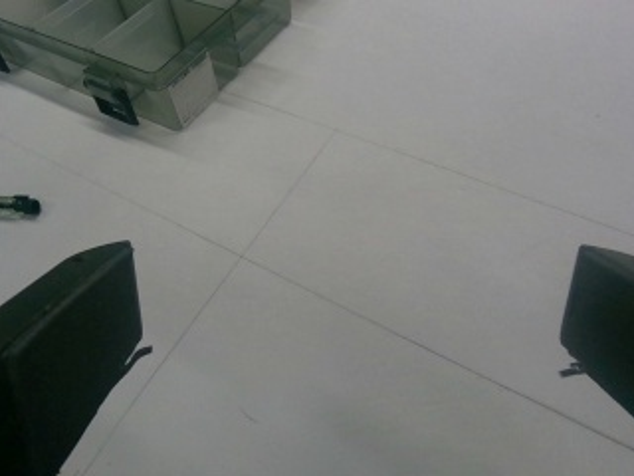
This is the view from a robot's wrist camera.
How far from the camera would you say the surface at (559, 74) is (m)? Answer: roughly 0.259 metres
Would you say the surface at (197, 409) lies more than 0.3 metres from where the camera is? Answer: no
Can you tell how far the surface at (353, 389) is from the camera (m)? Answer: roughly 0.167 metres
How far from the camera would you say the box seen at (127, 46) is (m)? Answer: roughly 0.242 metres
